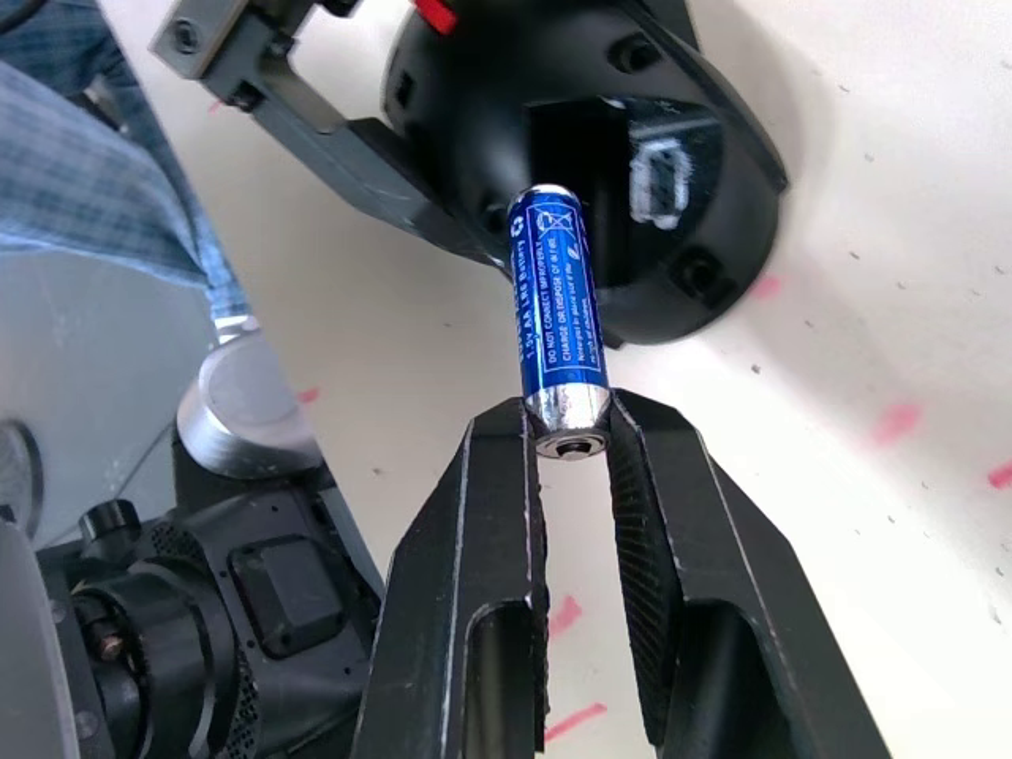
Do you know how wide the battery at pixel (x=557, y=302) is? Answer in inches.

0.5 inches

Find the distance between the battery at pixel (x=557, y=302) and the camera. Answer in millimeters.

101 millimeters

